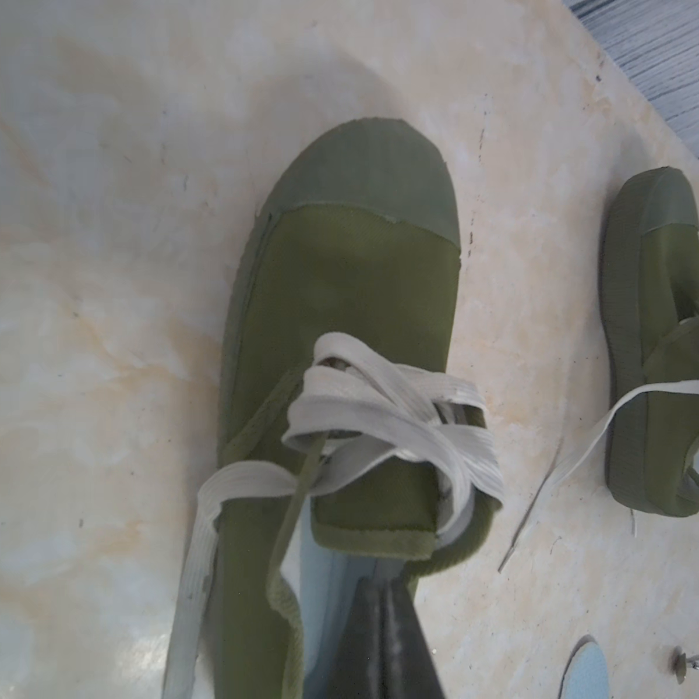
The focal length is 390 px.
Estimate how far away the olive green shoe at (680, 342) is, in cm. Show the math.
Actual span ~ 25.3 cm
Edges: (674, 168), (687, 515)
Apparent span = sqrt((687 - 674)**2 + (515 - 168)**2) = 347 px
Depth = focal length * actual span / apparent span = 390 * 25.3 / 347 = 28.4 cm
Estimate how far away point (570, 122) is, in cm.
26.8
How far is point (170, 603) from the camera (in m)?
0.161
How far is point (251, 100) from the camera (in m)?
0.156
